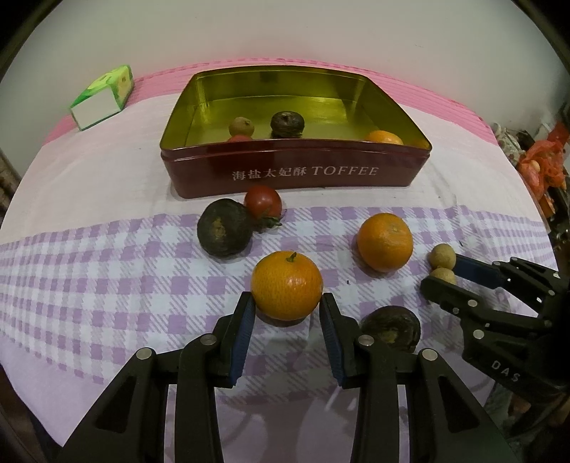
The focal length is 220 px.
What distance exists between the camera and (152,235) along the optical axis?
0.147 meters

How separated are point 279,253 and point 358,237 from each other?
62 mm

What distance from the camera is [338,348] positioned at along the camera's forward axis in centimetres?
7.7

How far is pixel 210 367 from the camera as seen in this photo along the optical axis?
6.6 cm

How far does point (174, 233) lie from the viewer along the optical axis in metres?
0.150

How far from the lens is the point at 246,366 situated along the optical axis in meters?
0.116

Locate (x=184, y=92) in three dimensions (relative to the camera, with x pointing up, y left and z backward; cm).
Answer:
(15.5, 10.5, -17.3)

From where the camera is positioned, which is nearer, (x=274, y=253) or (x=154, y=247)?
(x=274, y=253)

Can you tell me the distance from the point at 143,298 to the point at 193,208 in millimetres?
81

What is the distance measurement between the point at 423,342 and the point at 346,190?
14.3 centimetres

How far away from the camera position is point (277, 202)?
0.149 m

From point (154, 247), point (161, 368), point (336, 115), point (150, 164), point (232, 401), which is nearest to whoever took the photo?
point (161, 368)

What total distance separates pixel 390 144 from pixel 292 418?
0.206 metres

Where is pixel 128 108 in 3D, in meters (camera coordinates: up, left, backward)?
(0.225, 0.266, -0.248)

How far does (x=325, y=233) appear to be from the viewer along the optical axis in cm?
16.3

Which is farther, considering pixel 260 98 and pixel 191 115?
pixel 260 98

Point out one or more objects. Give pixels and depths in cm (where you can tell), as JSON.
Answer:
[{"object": "cloth", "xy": [89, 285]}, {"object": "tin orange", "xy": [383, 137], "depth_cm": 18.3}, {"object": "loose orange", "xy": [385, 242], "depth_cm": 13.0}]

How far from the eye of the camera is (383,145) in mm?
147
